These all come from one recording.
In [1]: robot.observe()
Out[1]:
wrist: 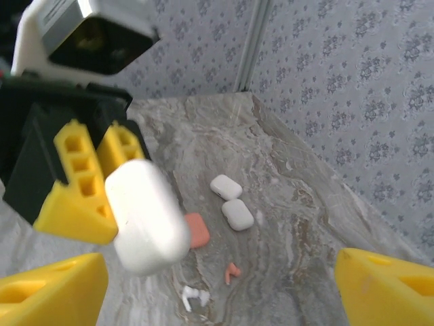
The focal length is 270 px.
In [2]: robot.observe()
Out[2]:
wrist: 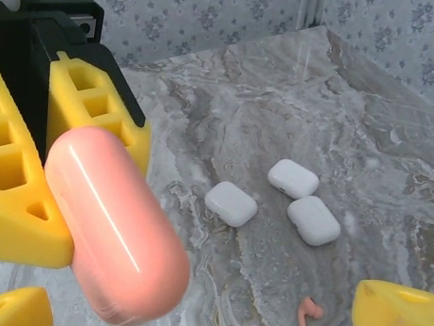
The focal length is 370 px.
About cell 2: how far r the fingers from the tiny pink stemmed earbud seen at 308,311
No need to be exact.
Close to 30 centimeters.
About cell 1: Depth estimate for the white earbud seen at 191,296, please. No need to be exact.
The camera is 36 centimeters from the white earbud seen at 191,296.
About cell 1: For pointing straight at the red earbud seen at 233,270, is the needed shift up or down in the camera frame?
Nudge it down.
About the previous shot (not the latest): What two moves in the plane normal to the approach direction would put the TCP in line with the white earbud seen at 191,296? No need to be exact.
Go 4 centimeters left and 25 centimeters down.
